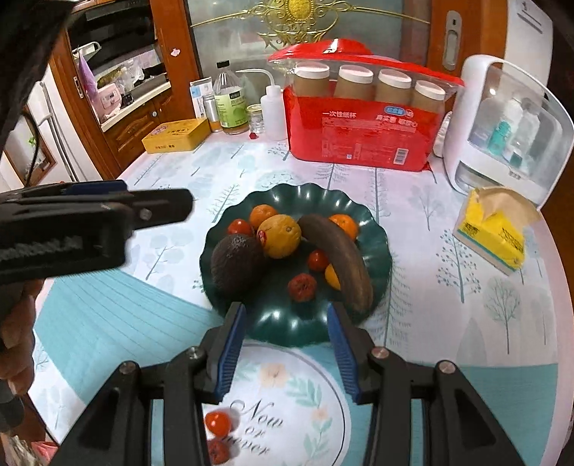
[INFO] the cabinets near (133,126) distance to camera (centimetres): 112.8
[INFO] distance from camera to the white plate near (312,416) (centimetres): 18.3
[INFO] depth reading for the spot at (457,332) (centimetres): 21.7
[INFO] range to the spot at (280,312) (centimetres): 25.5
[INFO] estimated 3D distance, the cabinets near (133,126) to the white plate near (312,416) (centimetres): 162.7
